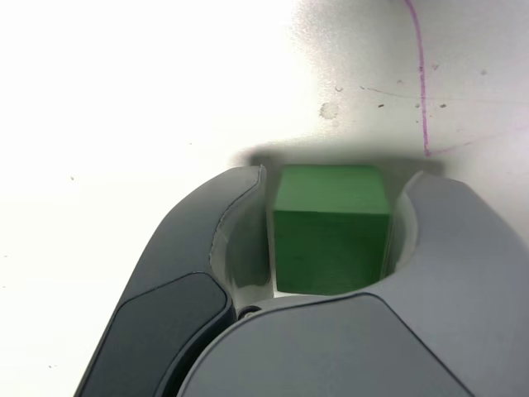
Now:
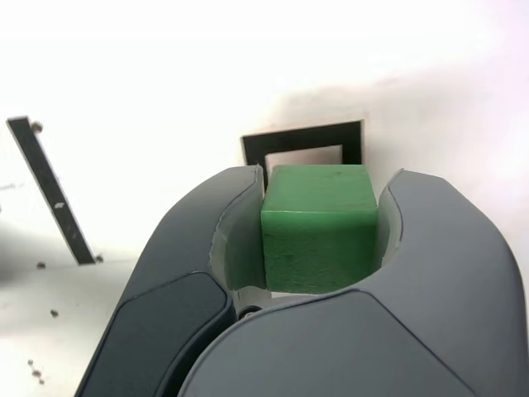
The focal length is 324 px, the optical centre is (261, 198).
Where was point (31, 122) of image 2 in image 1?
out of view
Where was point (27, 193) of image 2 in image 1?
out of view
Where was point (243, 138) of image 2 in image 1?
out of view
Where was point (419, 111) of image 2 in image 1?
out of view
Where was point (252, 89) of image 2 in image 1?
out of view
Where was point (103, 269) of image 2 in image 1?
out of view
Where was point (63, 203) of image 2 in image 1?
out of view
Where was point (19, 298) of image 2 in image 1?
out of view
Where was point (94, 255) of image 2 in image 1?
out of view
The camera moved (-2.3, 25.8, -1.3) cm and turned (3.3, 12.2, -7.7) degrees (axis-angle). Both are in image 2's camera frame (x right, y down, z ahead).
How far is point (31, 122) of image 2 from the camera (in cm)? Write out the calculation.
In image 1: out of view, so can't triangulate
Estimated depth: about 26.5 cm
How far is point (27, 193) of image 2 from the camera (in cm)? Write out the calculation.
In image 1: out of view, so can't triangulate
Estimated depth: about 29.4 cm
